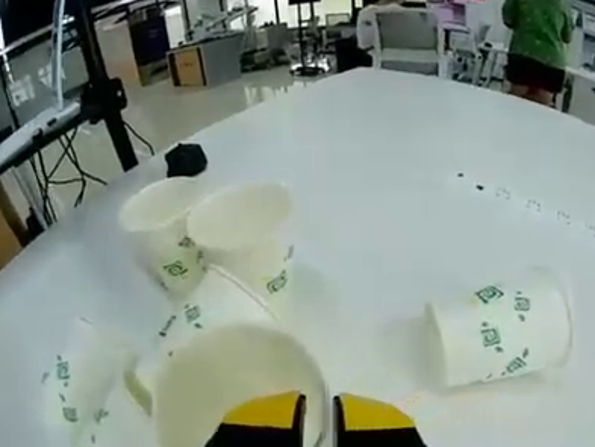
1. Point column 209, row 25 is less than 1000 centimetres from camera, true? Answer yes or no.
yes
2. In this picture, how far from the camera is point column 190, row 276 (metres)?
0.248 metres
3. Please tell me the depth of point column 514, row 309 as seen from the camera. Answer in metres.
0.143 metres
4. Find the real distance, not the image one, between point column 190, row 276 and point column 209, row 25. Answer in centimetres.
521.0 centimetres
